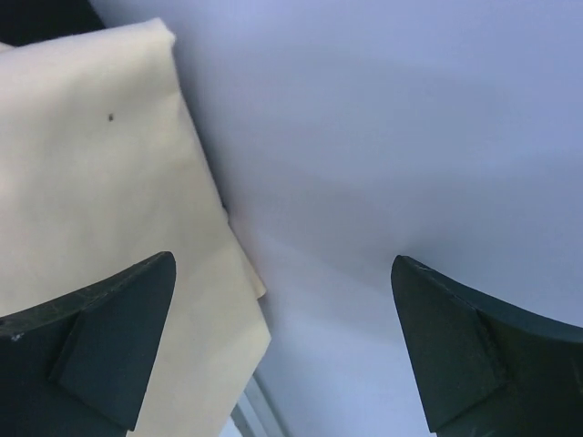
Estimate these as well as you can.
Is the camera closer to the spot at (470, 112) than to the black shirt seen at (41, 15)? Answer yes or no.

yes

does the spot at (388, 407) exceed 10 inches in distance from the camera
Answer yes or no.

no

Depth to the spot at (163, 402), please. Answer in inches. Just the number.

7.2

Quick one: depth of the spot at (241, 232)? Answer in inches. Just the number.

8.6

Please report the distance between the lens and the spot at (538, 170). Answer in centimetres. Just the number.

9.2

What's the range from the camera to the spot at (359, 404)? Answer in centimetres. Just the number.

21.9

